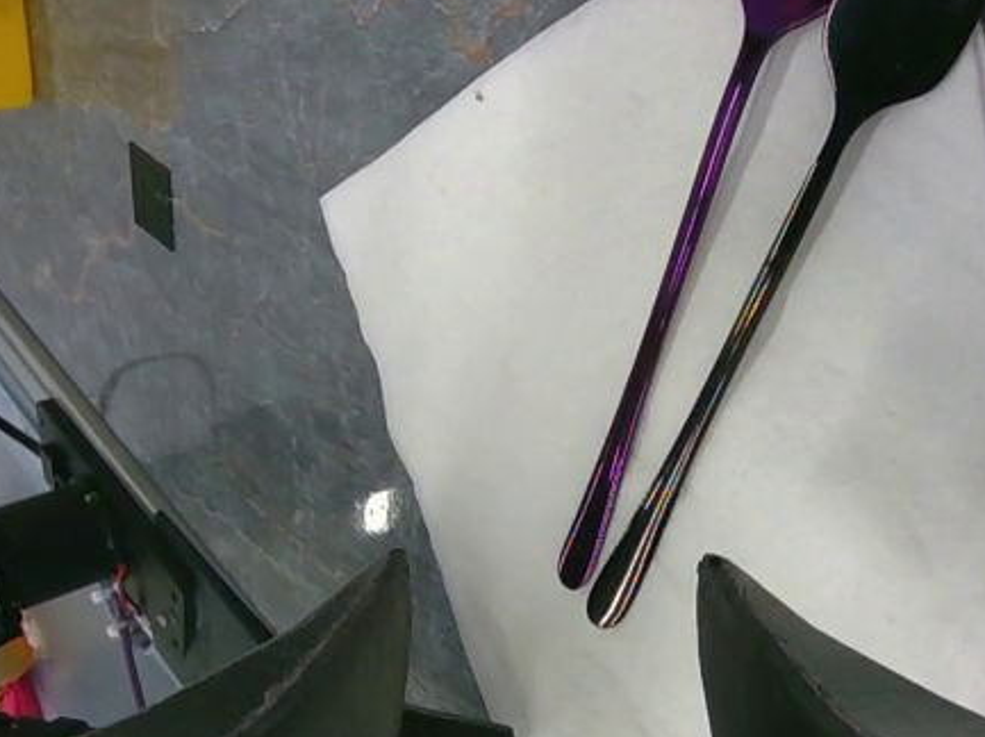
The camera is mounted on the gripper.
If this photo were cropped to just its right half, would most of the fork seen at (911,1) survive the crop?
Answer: yes
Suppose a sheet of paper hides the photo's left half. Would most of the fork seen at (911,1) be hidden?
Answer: no
